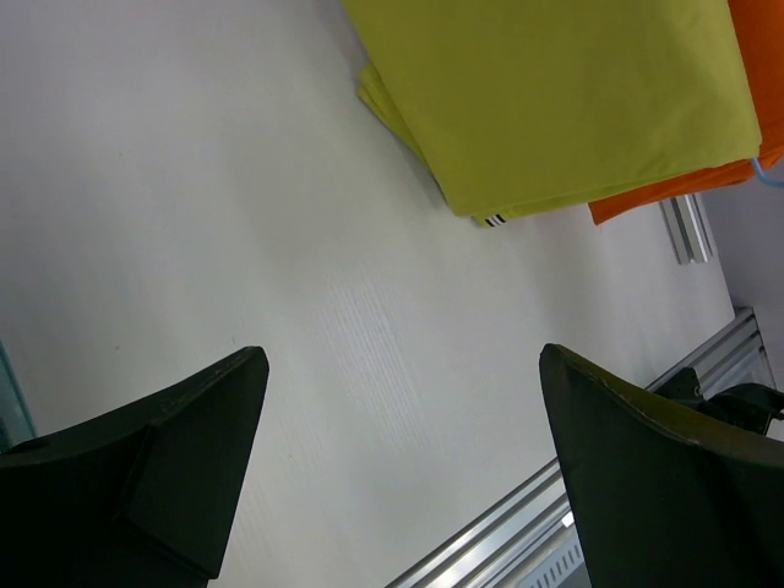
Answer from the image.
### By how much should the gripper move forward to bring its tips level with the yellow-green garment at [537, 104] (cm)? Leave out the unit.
26.6

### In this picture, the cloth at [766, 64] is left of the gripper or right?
right

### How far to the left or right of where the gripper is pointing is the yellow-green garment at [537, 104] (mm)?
right 103

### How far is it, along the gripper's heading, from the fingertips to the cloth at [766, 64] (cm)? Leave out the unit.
27.1

